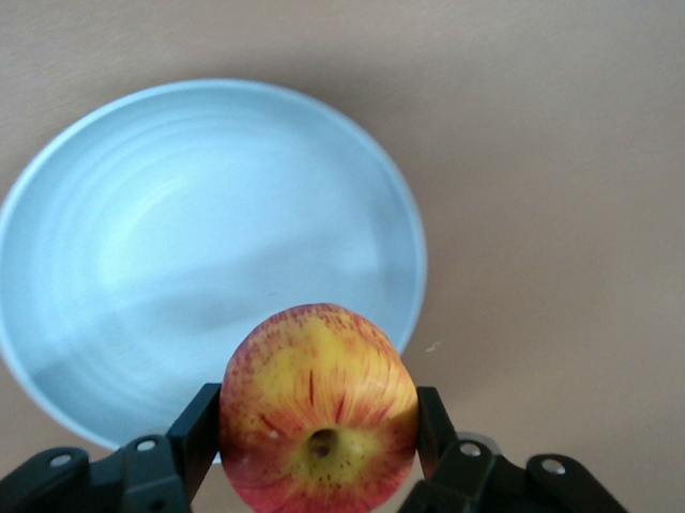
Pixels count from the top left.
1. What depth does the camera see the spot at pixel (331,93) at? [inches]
8.2 in.
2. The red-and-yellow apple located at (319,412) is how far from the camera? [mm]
122 mm.
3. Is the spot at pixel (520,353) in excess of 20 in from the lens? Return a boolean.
False
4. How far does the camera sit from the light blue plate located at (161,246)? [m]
0.205 m.
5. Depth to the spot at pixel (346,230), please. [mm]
230 mm.
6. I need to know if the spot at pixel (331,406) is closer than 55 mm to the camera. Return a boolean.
False
